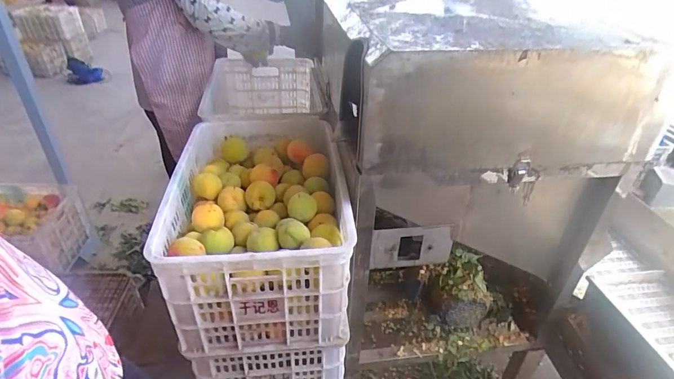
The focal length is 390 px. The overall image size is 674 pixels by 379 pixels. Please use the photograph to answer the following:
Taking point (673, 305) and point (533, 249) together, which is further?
point (673, 305)

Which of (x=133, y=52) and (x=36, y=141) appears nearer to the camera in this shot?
(x=133, y=52)

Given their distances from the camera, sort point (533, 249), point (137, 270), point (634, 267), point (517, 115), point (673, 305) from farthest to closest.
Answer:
point (137, 270), point (634, 267), point (673, 305), point (533, 249), point (517, 115)

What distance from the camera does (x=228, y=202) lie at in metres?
0.89

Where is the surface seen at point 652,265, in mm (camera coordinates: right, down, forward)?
(1075, 258, 1337)

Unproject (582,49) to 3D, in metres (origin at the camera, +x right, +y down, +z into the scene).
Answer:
(0.434, -0.246, 0.692)

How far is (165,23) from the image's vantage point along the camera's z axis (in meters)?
1.11

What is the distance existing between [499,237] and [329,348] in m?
0.49

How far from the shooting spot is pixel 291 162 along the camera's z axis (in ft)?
3.30

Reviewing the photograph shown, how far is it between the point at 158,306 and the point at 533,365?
1713 millimetres

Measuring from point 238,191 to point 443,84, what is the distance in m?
0.49

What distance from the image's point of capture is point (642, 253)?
1.36 metres

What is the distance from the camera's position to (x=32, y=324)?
0.23m

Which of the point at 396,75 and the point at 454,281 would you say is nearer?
the point at 396,75

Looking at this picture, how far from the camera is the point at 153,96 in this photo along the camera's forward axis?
3.972 feet

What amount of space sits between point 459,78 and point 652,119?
433 millimetres

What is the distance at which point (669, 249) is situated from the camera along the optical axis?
4.396 feet

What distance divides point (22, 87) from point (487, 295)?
1.87 m

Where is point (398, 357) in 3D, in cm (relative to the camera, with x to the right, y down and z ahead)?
(17.2, 46.7, 109.3)

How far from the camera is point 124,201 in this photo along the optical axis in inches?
99.14

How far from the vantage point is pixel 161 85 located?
3.912ft

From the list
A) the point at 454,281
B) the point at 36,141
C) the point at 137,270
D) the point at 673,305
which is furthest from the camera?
the point at 137,270

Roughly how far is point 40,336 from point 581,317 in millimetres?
1263
